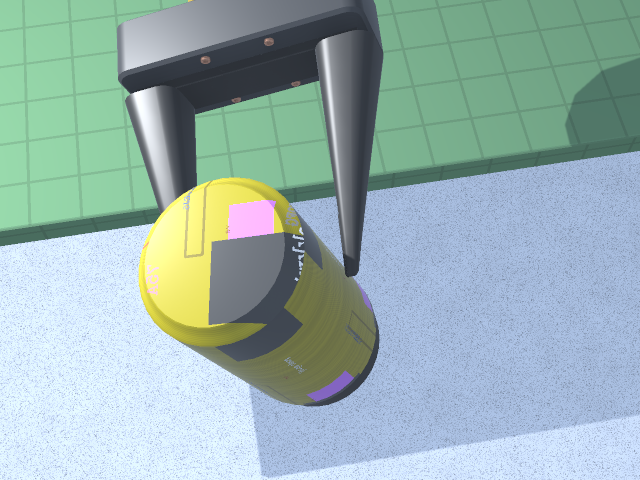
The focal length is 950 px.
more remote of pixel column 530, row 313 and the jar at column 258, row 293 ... pixel column 530, row 313
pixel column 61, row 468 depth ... 146 cm
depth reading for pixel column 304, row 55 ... 47 cm
